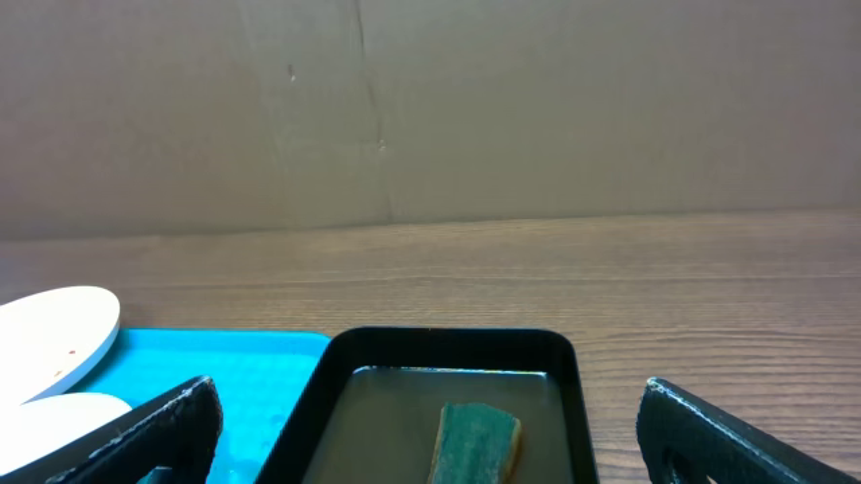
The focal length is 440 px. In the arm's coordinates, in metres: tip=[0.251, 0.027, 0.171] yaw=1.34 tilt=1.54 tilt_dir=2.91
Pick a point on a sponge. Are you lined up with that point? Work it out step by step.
Sponge: at (474, 441)
Spot straight below the gripper: below the picture
Error right in the picture: about 0.013 m
Error up in the picture: about 0.110 m
Picture right, in the arm's axes = (cos(yaw), sin(yaw)) = (cos(1.34), sin(1.34)) = (0.229, 0.973)
Picture up, in the arm's axes = (-sin(yaw), cos(yaw)) = (-0.973, 0.229)
Move = error right * picture right + error up * picture up = 0.013 * (0.229, 0.973) + 0.110 * (-0.973, 0.229) = (-0.104, 0.038) m
New position = tip + move = (0.251, 0.027) + (-0.104, 0.038) = (0.147, 0.065) m
Distance to move = sqrt((-0.104)^2 + 0.038^2) = 0.111 m
Lined up (within 0.02 m)? 0.111 >= 0.02, so no
